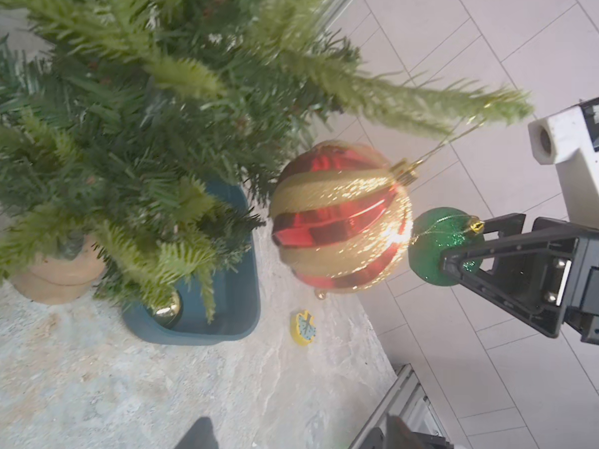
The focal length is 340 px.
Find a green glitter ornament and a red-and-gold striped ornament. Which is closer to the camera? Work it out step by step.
Green glitter ornament: at (443, 228), depth ~ 25.5 cm
Red-and-gold striped ornament: at (340, 212), depth ~ 15.2 cm
Comparison: 15.2 < 25.5
Closer: red-and-gold striped ornament
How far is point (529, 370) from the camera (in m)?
0.628
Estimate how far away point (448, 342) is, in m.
0.706
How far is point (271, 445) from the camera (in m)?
0.439
